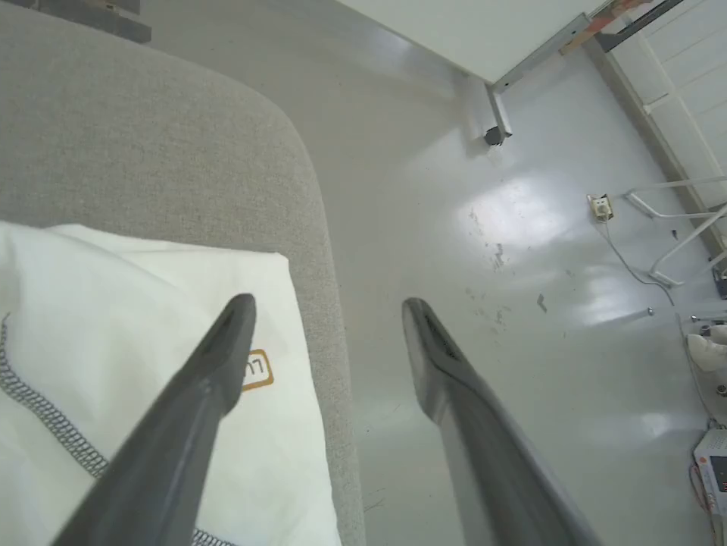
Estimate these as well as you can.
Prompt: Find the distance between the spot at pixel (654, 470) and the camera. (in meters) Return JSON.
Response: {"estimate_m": 1.329}

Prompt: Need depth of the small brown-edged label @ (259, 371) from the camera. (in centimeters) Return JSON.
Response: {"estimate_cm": 20.0}

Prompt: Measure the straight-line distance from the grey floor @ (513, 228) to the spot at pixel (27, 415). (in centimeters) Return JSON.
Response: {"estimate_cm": 126.4}

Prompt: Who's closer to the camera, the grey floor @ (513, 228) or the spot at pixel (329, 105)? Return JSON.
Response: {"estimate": "spot at pixel (329, 105)"}

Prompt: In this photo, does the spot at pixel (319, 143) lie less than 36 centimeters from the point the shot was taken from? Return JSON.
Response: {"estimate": false}

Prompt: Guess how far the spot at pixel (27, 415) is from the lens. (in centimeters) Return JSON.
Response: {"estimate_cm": 12.0}

